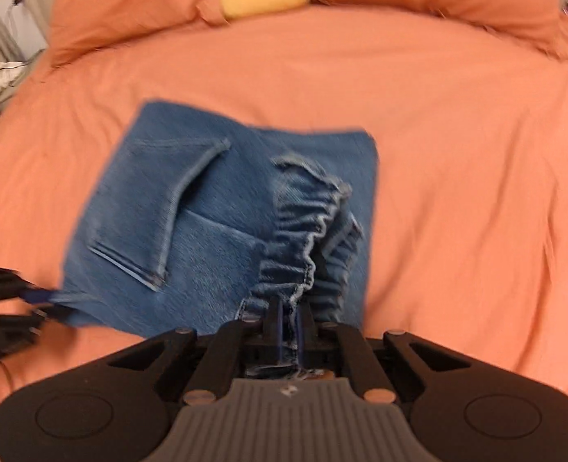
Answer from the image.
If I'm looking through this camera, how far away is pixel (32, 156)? 18.5 in
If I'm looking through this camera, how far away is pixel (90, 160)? 16.1 in
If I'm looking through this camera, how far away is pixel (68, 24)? 21.3 in
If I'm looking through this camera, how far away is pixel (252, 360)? 3.4 in
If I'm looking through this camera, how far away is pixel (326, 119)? 13.7 in
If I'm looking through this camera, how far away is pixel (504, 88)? 12.9 in
